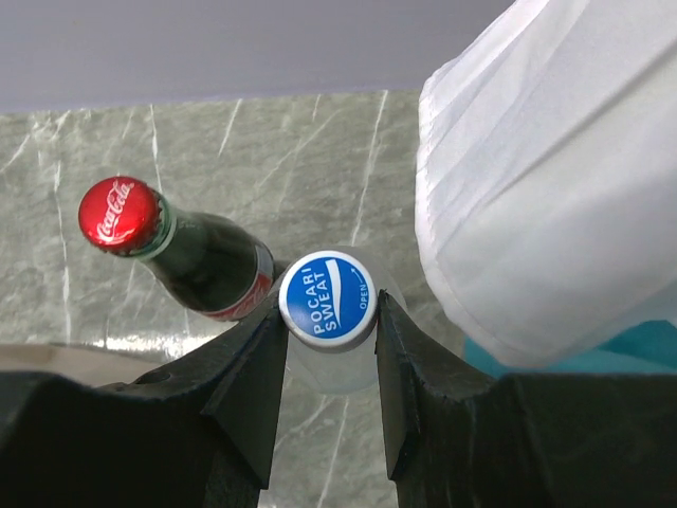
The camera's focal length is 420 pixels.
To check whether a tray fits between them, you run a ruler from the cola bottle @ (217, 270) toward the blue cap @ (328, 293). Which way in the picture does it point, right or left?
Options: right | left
right
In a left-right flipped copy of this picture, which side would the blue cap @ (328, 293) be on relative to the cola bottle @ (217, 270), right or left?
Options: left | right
left
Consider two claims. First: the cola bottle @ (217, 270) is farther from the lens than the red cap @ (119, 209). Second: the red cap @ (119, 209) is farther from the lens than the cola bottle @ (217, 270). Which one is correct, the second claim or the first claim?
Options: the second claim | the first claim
the first claim
